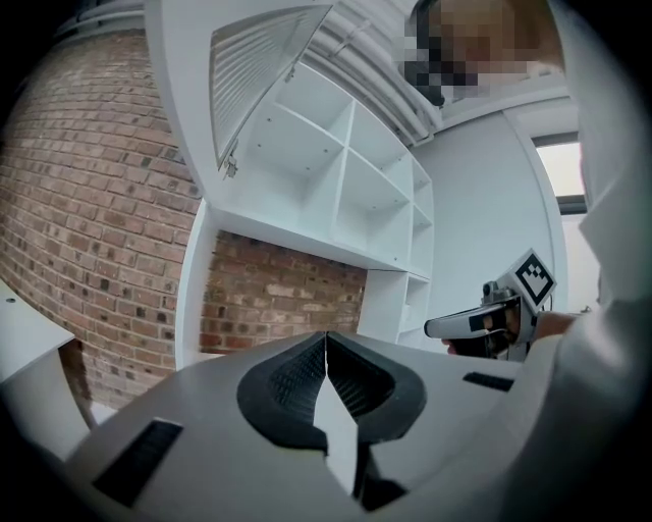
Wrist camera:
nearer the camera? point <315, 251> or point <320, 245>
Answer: Point <320, 245>.
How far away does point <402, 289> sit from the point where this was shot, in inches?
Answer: Roughly 23.8in.
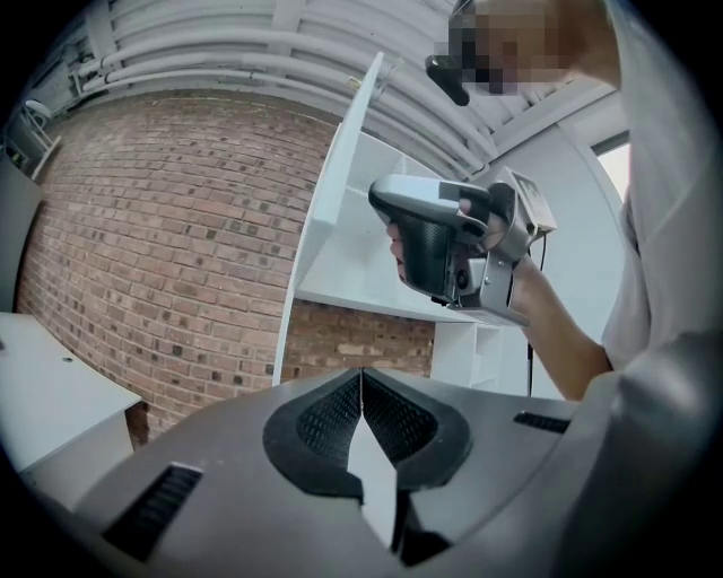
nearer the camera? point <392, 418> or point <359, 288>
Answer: Point <392, 418>.
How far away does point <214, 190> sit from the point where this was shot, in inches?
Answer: Roughly 21.7in.
